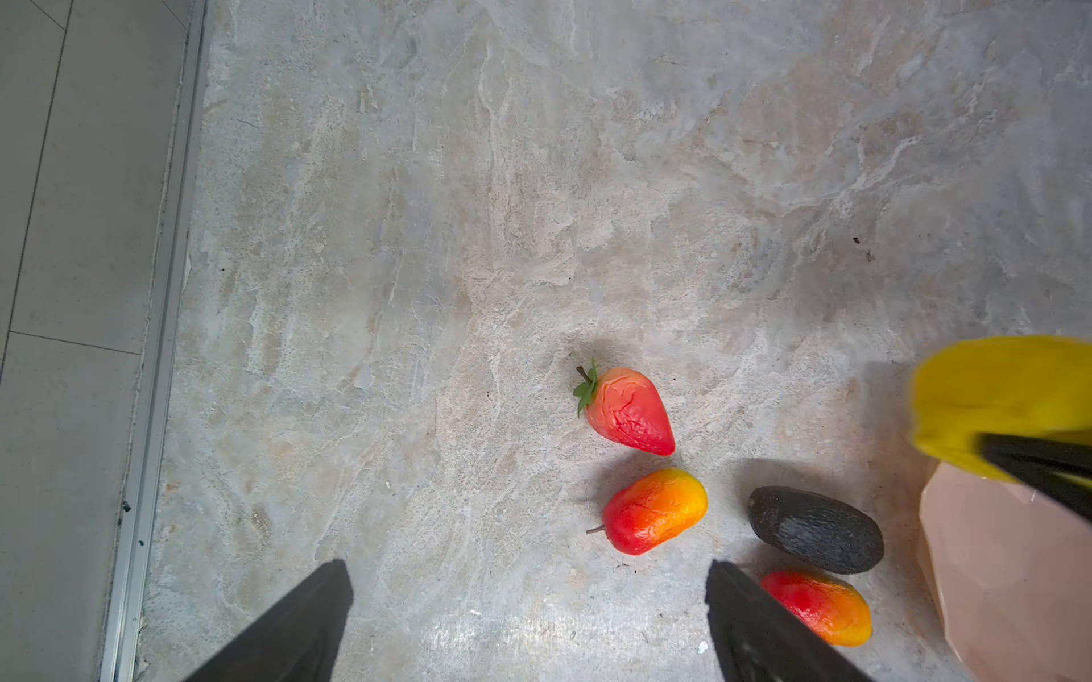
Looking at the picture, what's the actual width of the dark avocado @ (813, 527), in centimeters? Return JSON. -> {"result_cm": 4.7}
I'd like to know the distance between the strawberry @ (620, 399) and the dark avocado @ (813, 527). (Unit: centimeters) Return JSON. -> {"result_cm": 16.6}
